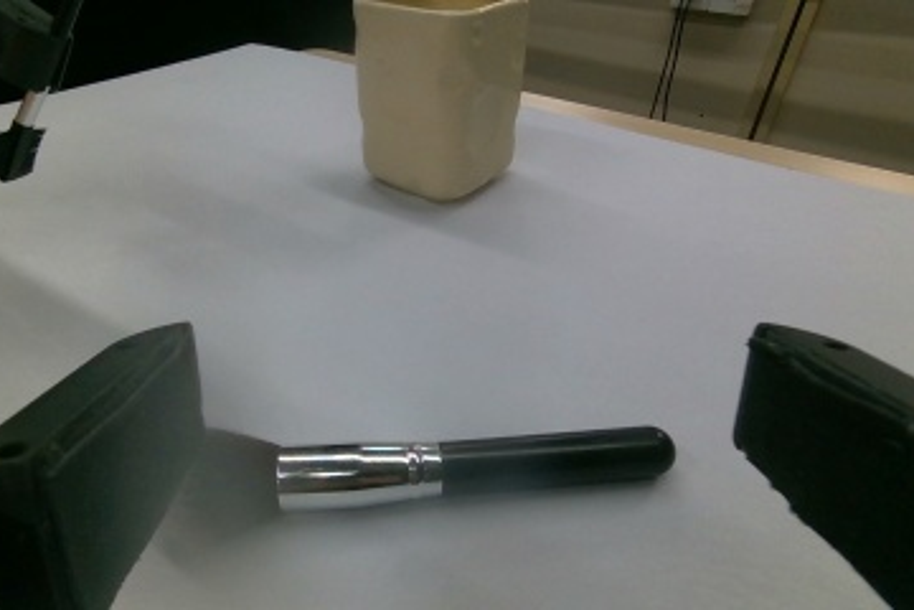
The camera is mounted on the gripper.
Query: What depth would a depth sensor at the camera report for the silver ferrule at pixel (338, 476)? (in cm) Leave out the unit.
Result: 17.2
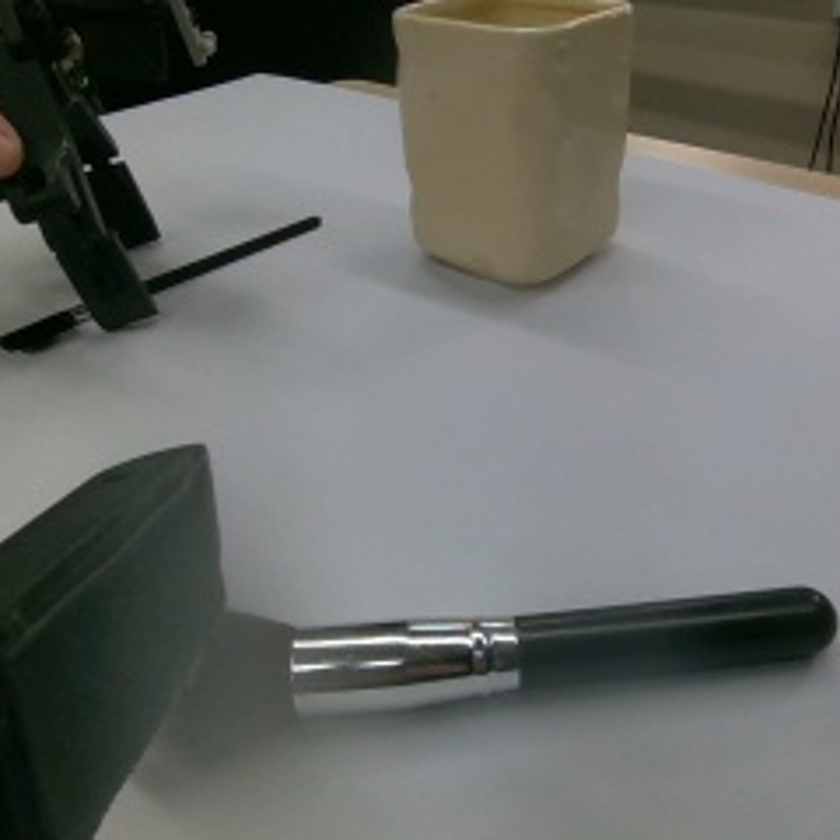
Query: What depth would a depth sensor at the camera report for the cream square cup? (in cm) Leave out the unit.
Result: 28.0
